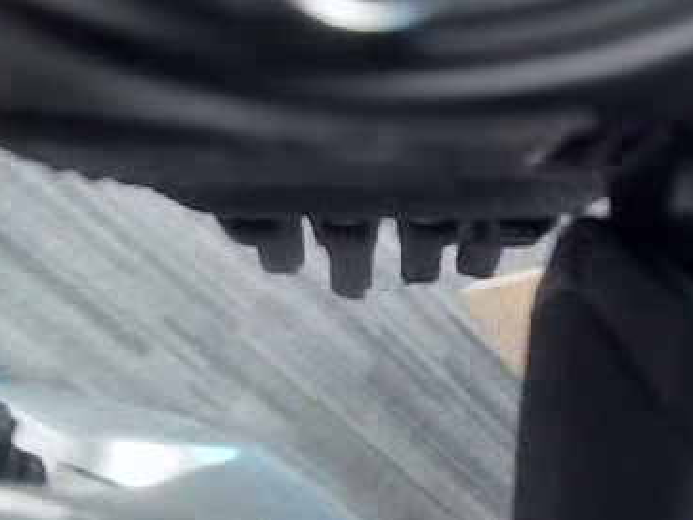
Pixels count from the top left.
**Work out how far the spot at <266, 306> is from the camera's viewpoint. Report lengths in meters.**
Its depth is about 0.610 m.

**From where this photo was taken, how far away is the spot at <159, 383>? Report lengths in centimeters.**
Close to 55.2 cm.

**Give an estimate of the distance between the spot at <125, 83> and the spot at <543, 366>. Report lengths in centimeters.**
It's about 5.5 cm.

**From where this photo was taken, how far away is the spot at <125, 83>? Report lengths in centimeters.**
Maybe 5.8 cm.

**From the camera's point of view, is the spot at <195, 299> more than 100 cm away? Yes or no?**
no

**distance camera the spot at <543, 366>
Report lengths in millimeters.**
Depth: 67 mm.

